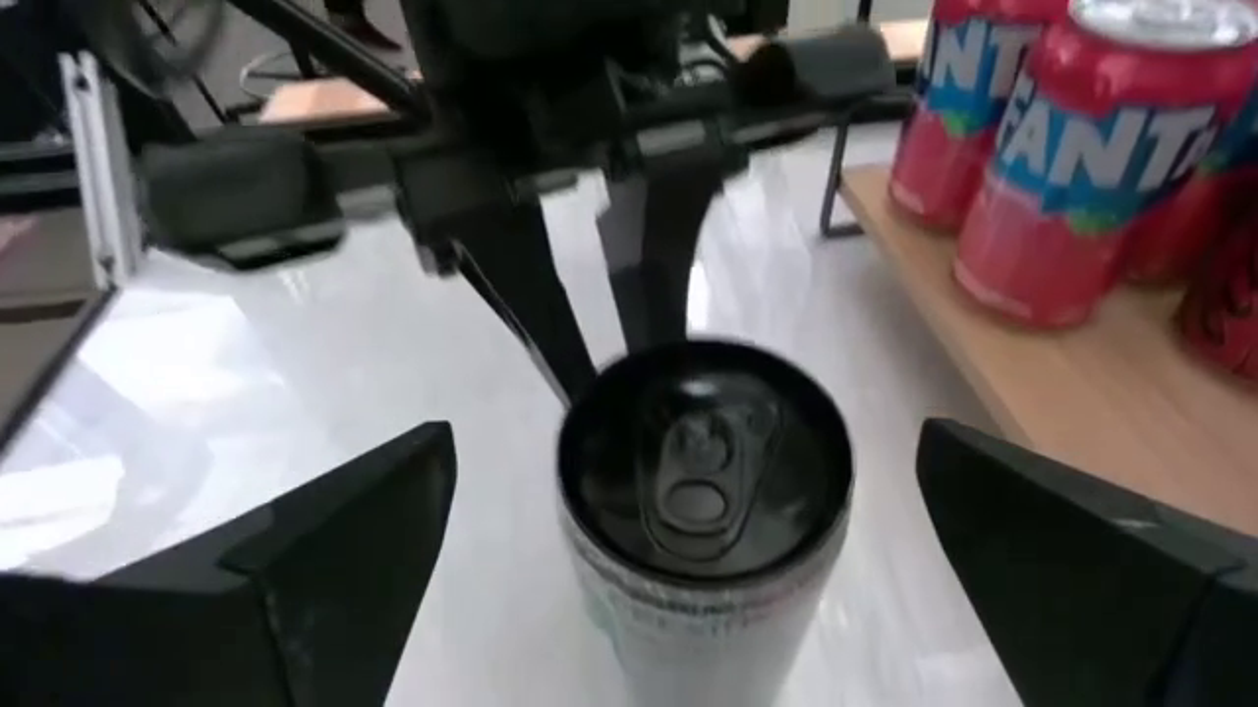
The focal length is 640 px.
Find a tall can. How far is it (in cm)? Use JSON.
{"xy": [1133, 79], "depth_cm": 19.7}
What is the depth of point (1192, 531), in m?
0.073
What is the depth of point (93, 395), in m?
0.353
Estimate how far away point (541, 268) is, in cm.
15.3
